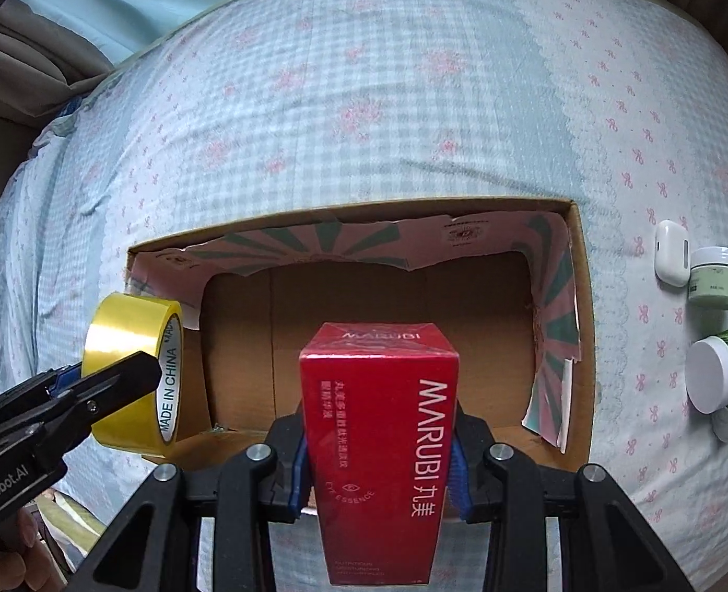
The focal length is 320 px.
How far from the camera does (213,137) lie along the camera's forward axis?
322 millimetres

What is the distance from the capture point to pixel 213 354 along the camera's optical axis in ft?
0.954

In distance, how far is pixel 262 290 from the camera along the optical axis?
28.2 cm

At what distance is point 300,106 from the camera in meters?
0.294

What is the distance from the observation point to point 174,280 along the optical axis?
0.253 meters

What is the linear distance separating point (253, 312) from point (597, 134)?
0.371 metres

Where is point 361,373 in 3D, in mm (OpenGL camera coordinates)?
(-1, -19, -77)

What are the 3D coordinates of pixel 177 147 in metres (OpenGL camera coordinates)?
(-0.247, 0.199, -0.339)

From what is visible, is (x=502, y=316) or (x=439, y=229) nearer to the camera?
(x=439, y=229)

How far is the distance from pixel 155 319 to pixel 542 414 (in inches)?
9.68

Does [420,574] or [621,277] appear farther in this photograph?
[621,277]

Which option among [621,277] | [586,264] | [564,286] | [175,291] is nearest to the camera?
[586,264]

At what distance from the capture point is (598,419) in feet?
0.679

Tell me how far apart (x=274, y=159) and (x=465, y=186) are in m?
0.187

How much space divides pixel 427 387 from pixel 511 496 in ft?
0.116

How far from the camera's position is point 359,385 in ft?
0.255

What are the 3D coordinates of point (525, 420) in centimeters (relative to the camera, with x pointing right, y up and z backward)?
(12.1, -9.2, -20.5)

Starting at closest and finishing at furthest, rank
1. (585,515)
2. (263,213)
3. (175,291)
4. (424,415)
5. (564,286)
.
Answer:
(585,515) < (424,415) < (564,286) < (175,291) < (263,213)

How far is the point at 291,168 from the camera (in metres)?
0.290

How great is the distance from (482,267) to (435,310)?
51mm

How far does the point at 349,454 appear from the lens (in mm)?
80

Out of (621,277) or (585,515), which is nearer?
(585,515)

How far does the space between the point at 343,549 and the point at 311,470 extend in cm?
3.9
